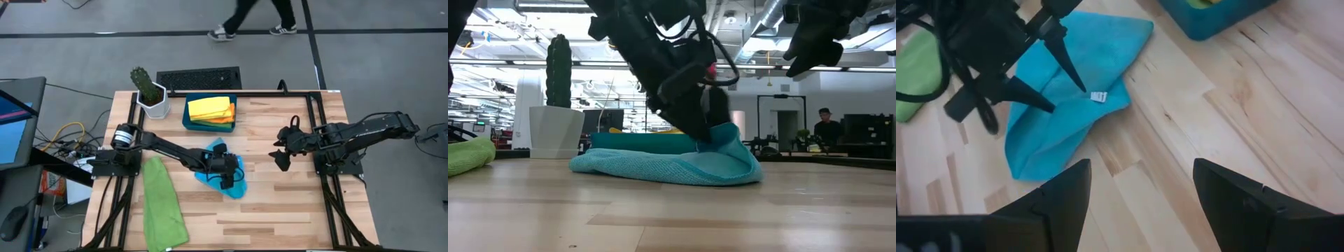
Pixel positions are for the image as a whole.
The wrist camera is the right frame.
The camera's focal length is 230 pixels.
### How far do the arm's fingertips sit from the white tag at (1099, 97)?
Close to 0.200 meters.

